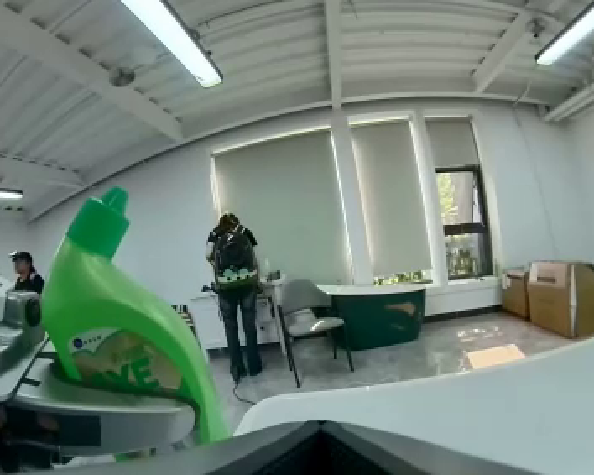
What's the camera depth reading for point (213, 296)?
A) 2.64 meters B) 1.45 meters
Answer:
A)
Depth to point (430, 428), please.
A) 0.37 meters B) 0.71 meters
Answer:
A)
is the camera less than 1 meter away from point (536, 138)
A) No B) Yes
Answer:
A)
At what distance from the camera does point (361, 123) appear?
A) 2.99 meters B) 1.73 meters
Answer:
A)
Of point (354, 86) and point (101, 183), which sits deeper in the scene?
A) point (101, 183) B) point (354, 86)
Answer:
A)
